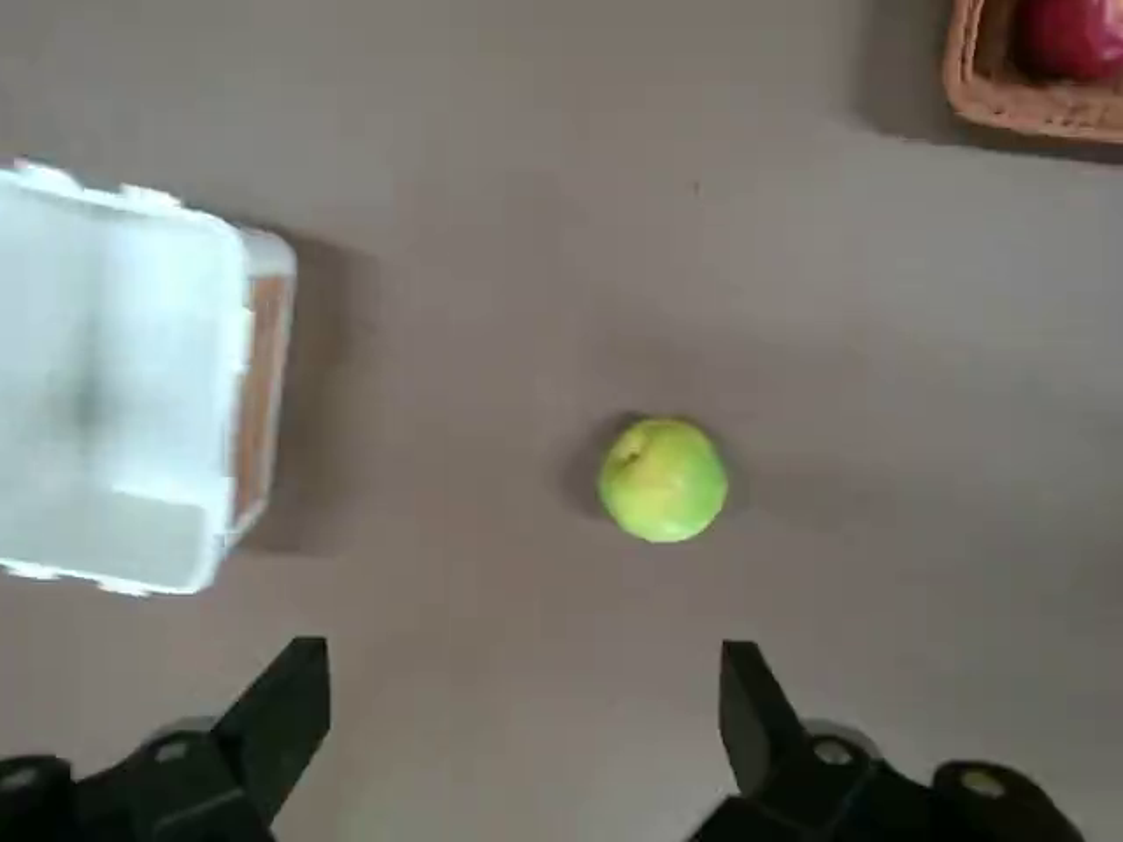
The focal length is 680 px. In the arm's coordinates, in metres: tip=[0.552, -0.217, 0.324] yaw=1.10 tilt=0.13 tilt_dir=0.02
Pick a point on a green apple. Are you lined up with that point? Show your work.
Green apple: pixel (662, 479)
Where the gripper would land: (532, 394)
Offset right in the picture ≈ 0.082 m
Offset up in the picture ≈ -0.046 m
Picture right, in the arm's axes = (cos(yaw), sin(yaw)) = (cos(1.10), sin(1.10)) = (0.454, 0.891)
Picture up, in the arm's axes = (-sin(yaw), cos(yaw)) = (-0.891, 0.454)
Move = offset right × picture right + offset up × picture up = 0.082 × (0.454, 0.891) + (-0.046) × (-0.891, 0.454) = (0.078, 0.052) m
Target = tip + move = (0.552, -0.217) + (0.078, 0.052) = (0.630, -0.165) m
Distance to move = √(0.078² + 0.052²) = 0.094 m
Lined up (within 0.02 m)? 0.094 ≥ 0.02, so no
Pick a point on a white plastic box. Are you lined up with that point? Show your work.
White plastic box: pixel (104, 379)
Where the gripper would land: (532, 394)
Offset right in the picture ≈ -0.287 m
Offset up in the picture ≈ 0.015 m
Picture right, in the arm's axes = (cos(yaw), sin(yaw)) = (cos(1.10), sin(1.10)) = (0.454, 0.891)
Picture up, in the arm's axes = (-sin(yaw), cos(yaw)) = (-0.891, 0.454)
Move = offset right × picture right + offset up × picture up = -0.287 × (0.454, 0.891) + 0.015 × (-0.891, 0.454) = (-0.144, -0.249) m
Target = tip + move = (0.552, -0.217) + (-0.144, -0.249) = (0.408, -0.466) m
Distance to move = √((-0.144)² + (-0.249)²) = 0.288 m
Lined up (within 0.02 m)? 0.288 ≥ 0.02, so no
